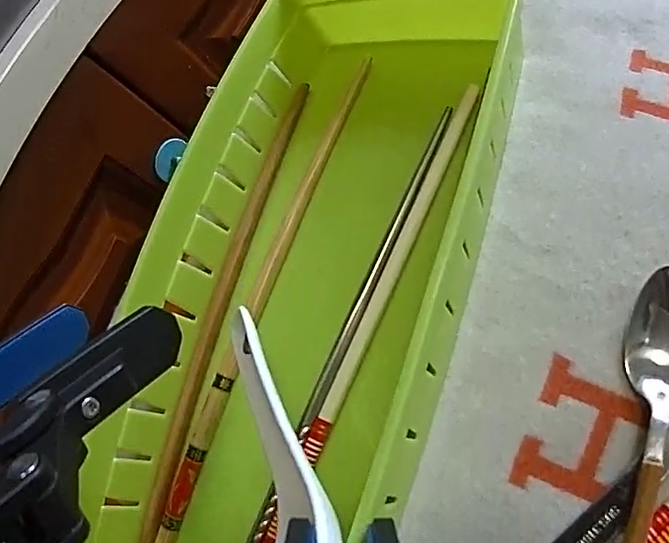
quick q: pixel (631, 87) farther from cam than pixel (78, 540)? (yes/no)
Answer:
Yes
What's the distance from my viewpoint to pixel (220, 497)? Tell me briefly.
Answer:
Its depth is about 18.4 centimetres.
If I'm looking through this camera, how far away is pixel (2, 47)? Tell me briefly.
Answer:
I'd say 28.4 centimetres.
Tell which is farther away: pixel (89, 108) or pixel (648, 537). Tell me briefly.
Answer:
Pixel (89, 108) sits farther back.
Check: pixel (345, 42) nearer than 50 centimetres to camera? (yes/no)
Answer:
Yes
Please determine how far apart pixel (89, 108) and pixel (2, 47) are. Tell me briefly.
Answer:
About 8.6 centimetres, straight-line.
